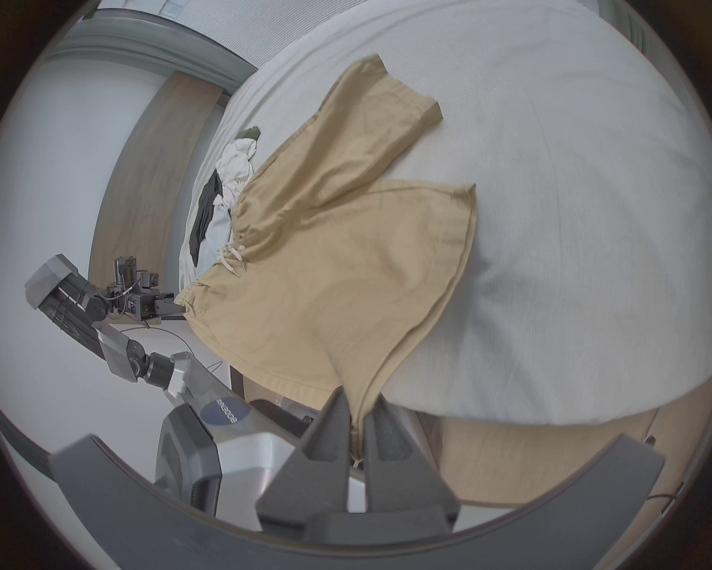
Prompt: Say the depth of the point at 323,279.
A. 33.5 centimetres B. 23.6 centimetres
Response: B.

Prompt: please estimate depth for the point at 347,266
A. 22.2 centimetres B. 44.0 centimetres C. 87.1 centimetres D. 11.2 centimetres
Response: A.

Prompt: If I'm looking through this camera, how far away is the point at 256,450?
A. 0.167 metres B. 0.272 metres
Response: A.

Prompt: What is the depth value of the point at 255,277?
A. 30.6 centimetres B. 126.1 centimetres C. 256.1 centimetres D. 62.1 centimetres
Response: A.

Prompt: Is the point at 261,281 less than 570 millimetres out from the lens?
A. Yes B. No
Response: A.

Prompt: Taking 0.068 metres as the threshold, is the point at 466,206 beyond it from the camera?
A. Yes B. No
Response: A.

